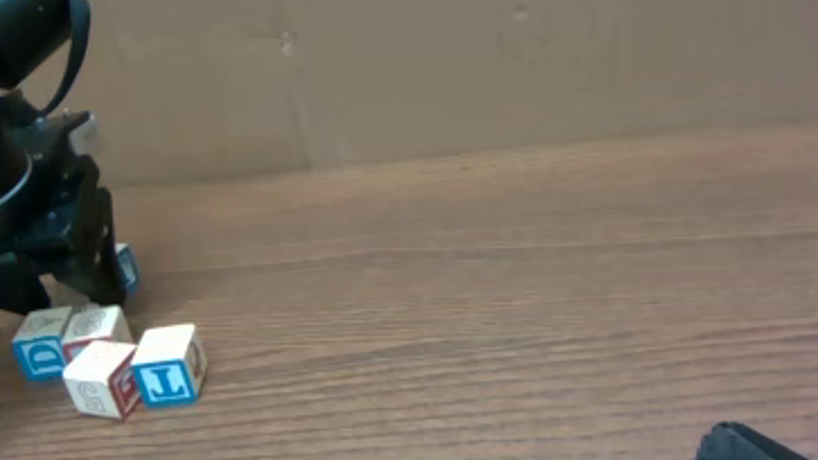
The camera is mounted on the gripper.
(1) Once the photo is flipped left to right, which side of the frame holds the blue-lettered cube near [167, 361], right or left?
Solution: right
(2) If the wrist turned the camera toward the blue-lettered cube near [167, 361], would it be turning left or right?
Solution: left
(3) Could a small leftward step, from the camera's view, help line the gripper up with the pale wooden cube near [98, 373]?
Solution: yes
